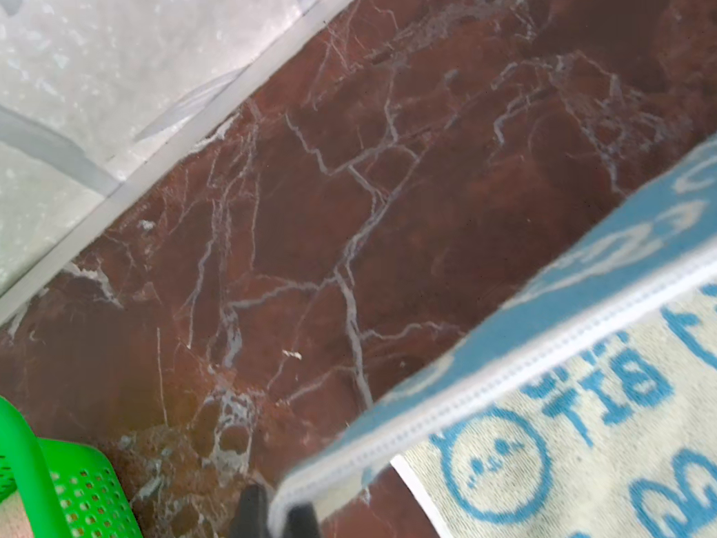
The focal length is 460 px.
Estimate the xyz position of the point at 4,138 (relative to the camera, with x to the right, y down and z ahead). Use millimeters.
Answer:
(-227, -78, 262)

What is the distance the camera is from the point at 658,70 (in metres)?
0.263

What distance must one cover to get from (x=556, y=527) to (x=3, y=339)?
380 millimetres

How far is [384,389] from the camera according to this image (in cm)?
26.1

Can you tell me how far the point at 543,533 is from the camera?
0.235 m

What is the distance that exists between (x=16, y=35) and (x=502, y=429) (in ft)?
1.057

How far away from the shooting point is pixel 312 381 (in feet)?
0.885

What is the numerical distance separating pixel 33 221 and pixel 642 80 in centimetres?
40.4

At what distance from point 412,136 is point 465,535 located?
20.0cm

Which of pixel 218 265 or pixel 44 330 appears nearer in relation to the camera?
pixel 218 265

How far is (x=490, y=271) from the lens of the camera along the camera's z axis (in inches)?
10.29

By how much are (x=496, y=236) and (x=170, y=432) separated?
222 millimetres

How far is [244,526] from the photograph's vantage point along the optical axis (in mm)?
80

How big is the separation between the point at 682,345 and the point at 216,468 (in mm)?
245

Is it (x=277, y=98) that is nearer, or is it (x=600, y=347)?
(x=600, y=347)

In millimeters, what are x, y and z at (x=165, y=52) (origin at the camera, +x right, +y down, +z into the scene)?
(-131, -137, 291)

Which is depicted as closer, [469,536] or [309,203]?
[469,536]

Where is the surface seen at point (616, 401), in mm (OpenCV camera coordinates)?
(115, 56, 240)

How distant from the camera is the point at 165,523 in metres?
0.272

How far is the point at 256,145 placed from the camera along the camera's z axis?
30.7 cm

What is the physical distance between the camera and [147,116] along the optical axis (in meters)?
0.318
